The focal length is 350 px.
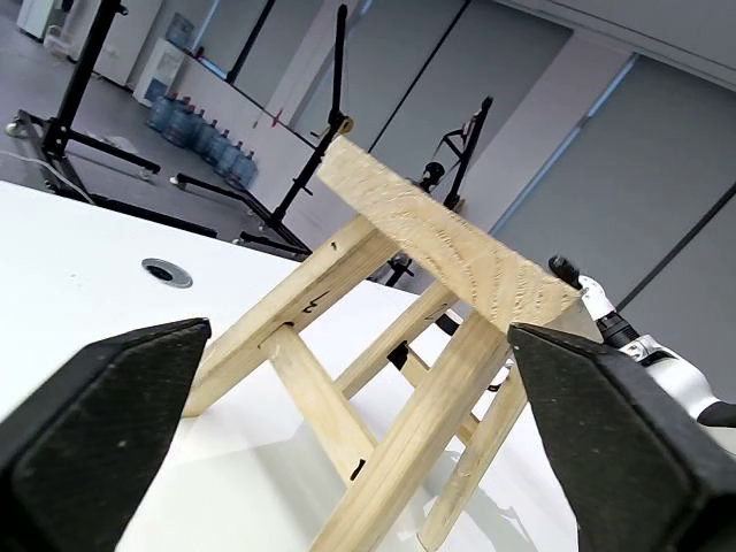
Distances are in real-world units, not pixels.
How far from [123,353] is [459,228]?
142 mm

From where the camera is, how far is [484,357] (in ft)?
0.544

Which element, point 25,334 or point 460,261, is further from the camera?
point 25,334

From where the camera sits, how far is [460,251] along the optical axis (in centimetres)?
16.4

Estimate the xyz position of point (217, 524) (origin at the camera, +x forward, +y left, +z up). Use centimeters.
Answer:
(22.6, 9.7, -14.5)

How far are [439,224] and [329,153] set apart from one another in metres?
0.092

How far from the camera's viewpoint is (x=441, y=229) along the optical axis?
0.171 metres

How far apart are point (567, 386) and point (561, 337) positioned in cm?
1.4

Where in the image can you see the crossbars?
(316, 398)

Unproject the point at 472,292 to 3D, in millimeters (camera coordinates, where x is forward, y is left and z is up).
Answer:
(159, -48, 4)

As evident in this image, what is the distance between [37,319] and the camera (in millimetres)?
266

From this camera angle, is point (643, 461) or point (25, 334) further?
point (25, 334)

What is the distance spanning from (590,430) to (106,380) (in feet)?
0.289

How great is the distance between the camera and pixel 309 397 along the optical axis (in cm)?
22.1

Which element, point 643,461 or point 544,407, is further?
point 544,407

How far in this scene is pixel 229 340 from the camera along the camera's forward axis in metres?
0.219

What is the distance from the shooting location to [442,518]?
30.2 cm

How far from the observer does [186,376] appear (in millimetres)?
88
